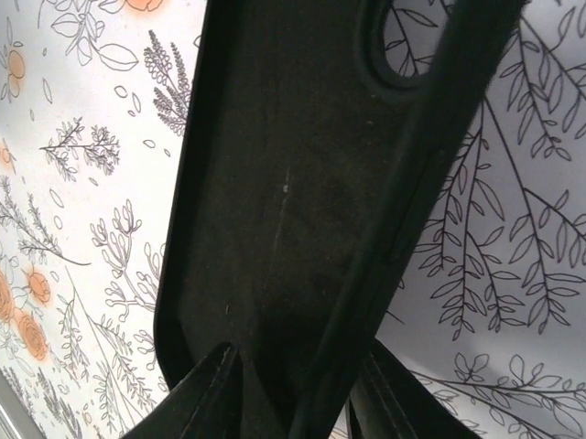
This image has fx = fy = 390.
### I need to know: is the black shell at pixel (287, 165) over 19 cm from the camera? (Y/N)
N

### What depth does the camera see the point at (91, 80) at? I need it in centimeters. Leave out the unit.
14.3

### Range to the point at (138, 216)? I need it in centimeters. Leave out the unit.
14.5

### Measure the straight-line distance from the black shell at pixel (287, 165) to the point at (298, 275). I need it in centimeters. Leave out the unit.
2.7

